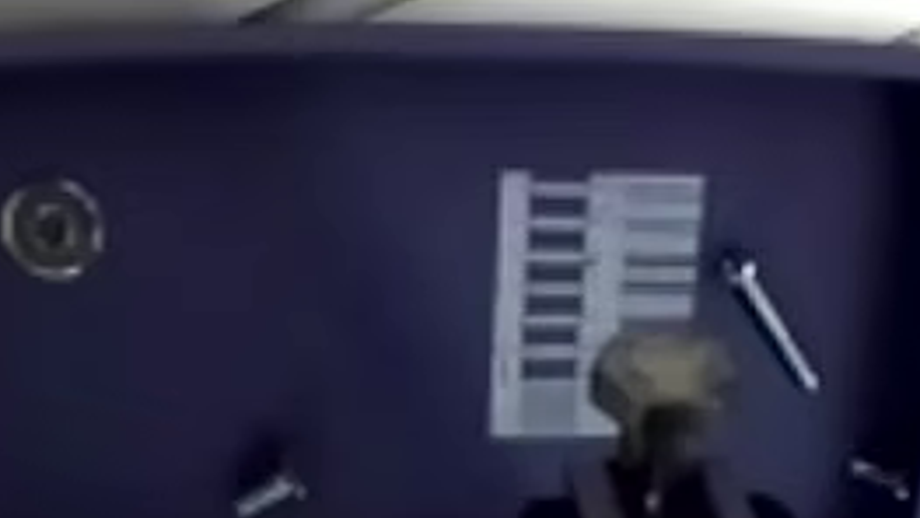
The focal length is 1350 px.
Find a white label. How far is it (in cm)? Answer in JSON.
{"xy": [596, 236], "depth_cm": 23.4}
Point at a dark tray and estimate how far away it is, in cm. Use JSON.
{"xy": [50, 414], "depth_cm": 24.2}
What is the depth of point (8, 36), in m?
0.207
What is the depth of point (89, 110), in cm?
22.1
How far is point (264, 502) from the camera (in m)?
0.243
